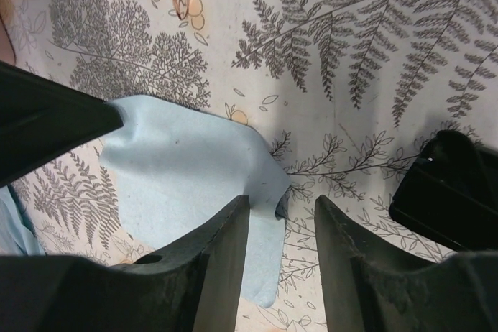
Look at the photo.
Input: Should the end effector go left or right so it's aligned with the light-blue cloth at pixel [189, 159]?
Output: left
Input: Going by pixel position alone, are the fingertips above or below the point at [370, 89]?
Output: below
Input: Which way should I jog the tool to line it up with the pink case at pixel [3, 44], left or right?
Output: left
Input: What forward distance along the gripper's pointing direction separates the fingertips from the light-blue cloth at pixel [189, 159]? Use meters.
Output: 0.038 m
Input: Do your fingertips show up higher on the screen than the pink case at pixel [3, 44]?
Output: no
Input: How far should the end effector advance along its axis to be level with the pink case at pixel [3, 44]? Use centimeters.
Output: 13.0 cm
